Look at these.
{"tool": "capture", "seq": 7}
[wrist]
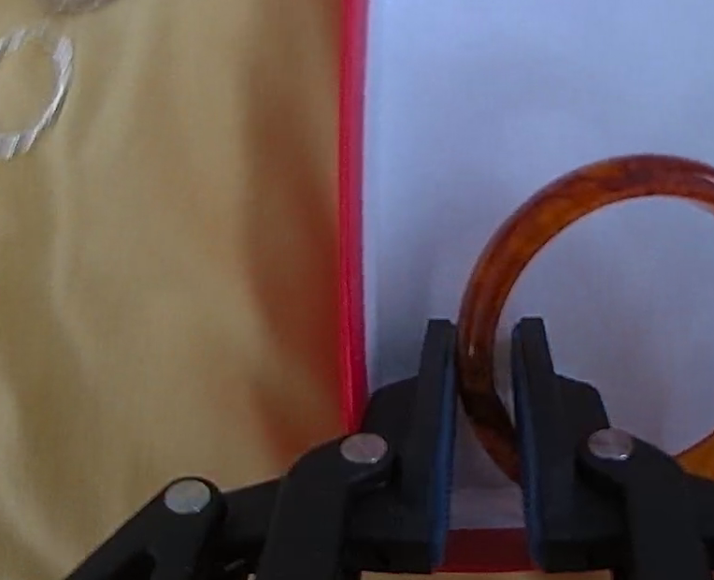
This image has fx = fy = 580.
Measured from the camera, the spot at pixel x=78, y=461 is thirteen centimetres away.
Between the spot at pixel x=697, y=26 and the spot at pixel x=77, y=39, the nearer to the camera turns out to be the spot at pixel x=697, y=26.
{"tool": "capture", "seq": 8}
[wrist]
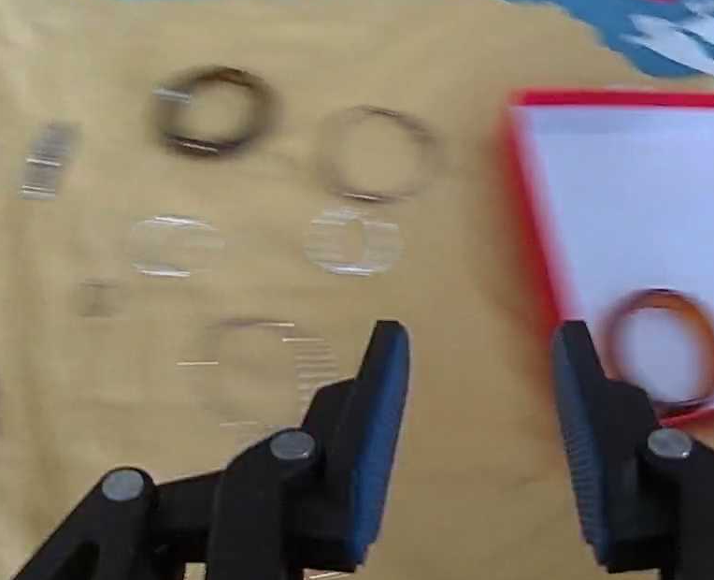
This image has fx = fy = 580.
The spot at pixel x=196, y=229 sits thirty-three centimetres from the camera.
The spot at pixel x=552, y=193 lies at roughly thirty-three centimetres from the camera.
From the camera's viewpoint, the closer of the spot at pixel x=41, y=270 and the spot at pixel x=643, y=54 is the spot at pixel x=41, y=270.
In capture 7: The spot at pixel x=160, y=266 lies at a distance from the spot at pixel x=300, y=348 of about four centimetres.
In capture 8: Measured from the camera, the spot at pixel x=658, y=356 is twenty-eight centimetres away.
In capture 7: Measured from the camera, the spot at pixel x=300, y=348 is thirteen centimetres away.
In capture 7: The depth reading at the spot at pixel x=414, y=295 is twelve centimetres.
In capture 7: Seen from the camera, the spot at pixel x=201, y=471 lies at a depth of twelve centimetres.
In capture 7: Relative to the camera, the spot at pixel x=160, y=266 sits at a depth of thirteen centimetres.
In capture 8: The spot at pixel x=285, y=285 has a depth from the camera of thirty-one centimetres.
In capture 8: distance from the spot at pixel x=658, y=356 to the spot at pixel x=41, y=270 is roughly thirty-six centimetres
